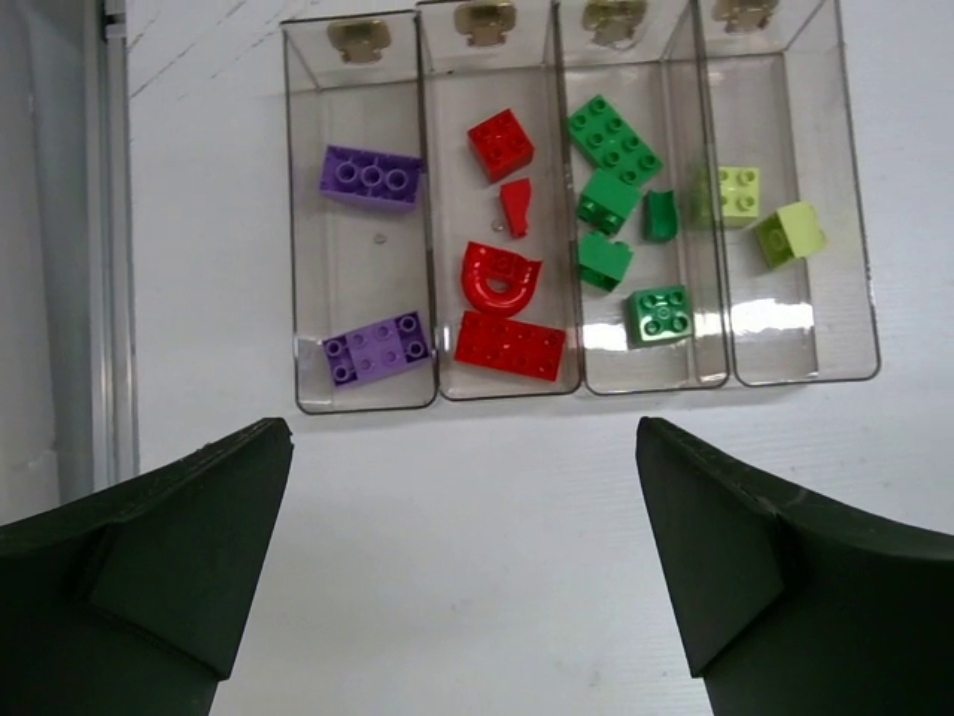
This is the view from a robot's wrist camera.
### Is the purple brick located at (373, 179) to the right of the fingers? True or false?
false

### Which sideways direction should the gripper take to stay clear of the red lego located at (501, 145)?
left

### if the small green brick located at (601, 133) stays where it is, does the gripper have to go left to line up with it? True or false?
false

